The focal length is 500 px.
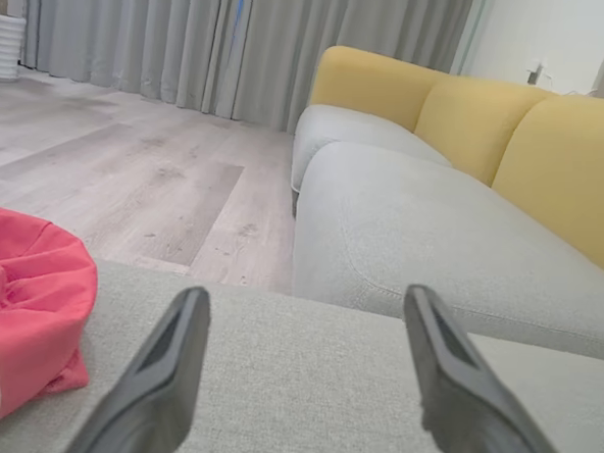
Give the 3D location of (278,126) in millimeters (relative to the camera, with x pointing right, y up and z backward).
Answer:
(-173, 725, -3690)

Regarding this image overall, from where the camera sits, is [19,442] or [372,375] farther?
[372,375]

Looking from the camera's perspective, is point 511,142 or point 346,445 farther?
point 511,142

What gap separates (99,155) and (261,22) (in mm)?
1906

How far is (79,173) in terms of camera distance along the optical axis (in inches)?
68.70

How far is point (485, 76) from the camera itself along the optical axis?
285.9 centimetres

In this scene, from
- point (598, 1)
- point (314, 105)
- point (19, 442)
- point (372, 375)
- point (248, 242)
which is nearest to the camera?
point (19, 442)

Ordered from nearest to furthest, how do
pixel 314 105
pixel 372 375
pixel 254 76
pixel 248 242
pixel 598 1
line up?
pixel 372 375 < pixel 248 242 < pixel 598 1 < pixel 314 105 < pixel 254 76

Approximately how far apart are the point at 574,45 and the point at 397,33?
1.69m

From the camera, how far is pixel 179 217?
1.59 m

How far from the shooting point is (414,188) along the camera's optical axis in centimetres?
107.8

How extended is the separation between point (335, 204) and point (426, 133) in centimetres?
169.4

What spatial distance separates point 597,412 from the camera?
375mm

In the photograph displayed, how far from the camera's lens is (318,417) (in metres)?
0.29

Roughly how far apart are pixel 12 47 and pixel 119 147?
4.036ft

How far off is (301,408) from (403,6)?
359.1 centimetres

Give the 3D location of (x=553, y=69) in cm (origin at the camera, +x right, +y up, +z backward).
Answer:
(104.1, 64.8, -209.4)

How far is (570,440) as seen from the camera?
0.33 m

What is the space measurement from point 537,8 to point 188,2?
7.153 feet

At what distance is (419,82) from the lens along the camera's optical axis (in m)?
2.72

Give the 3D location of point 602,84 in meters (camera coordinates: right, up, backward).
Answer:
(1.047, 0.496, -1.752)

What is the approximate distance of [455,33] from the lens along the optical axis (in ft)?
11.51

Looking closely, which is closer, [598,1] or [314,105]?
[598,1]
